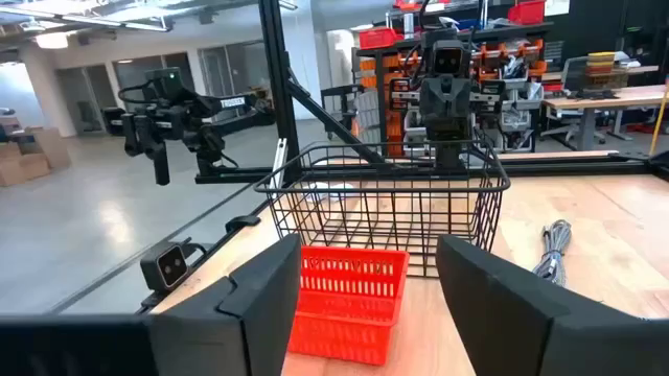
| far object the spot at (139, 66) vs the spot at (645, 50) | spot at (139, 66) |
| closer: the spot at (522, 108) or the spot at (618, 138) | spot at (522, 108) |
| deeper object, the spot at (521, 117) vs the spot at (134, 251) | spot at (134, 251) |
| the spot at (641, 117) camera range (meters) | 3.38 |
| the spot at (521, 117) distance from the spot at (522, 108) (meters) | 0.06 |
